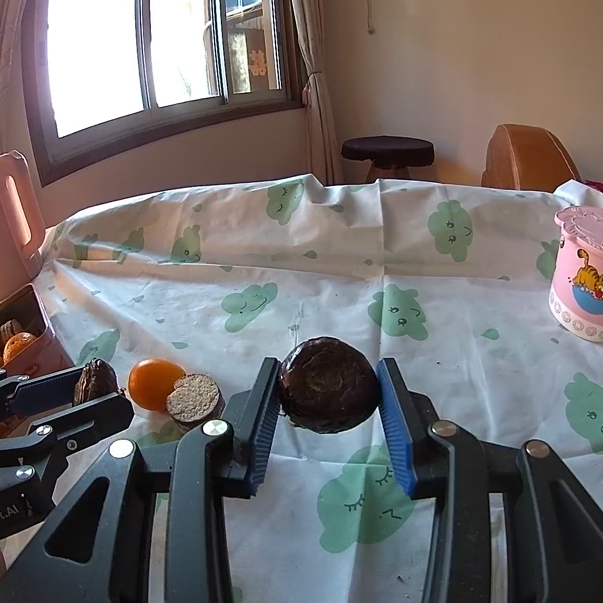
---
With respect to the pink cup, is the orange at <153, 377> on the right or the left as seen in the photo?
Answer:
Left
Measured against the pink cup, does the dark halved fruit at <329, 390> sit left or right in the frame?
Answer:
Left
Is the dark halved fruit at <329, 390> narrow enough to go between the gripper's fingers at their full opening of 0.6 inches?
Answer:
Nope
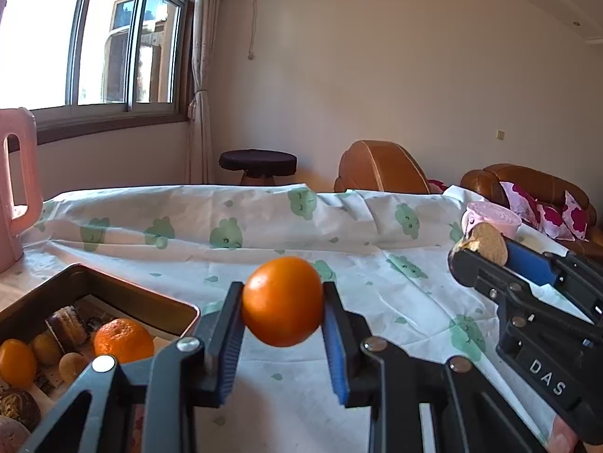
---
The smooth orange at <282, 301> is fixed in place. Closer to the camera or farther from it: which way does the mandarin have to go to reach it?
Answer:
Closer
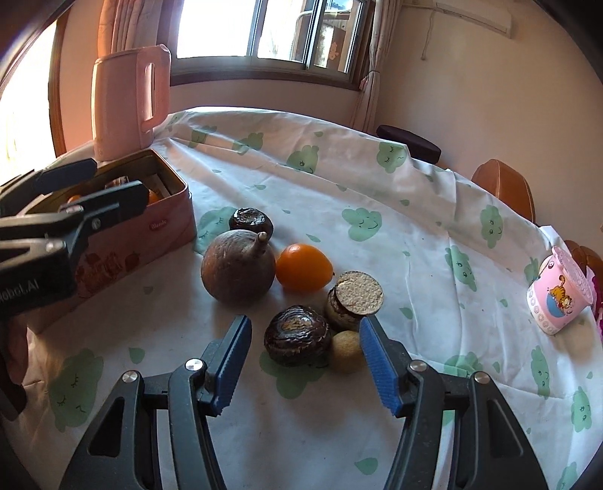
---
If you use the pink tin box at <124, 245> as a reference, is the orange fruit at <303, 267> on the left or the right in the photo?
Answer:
Right
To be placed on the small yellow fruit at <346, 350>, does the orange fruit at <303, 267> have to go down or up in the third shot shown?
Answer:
Down
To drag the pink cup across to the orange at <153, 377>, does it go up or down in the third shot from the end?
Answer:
Down
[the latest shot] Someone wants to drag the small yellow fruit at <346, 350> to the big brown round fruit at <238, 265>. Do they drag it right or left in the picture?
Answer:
Left
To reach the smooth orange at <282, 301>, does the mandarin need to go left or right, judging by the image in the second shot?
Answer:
Right
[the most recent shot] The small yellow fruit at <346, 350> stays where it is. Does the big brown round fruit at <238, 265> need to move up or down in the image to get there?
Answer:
Down
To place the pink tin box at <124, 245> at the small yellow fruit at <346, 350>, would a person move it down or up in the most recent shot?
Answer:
Down
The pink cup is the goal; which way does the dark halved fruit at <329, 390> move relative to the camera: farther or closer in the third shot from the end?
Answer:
Farther
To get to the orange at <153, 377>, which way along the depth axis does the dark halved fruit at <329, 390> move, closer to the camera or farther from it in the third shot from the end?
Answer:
Farther
